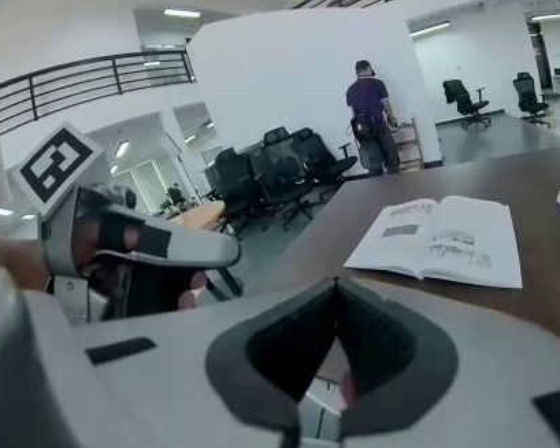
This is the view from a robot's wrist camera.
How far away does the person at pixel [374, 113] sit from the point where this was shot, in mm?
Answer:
approximately 1669 millimeters
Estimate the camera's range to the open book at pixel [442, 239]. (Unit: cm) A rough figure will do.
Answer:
approximately 34 centimeters
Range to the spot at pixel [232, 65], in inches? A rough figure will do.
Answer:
approximately 116 inches
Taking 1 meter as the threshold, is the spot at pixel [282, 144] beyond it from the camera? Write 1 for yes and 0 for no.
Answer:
1
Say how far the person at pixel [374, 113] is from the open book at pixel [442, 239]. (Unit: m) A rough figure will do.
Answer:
approximately 1.83 meters
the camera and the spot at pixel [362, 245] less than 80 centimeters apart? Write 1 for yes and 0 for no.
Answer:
1
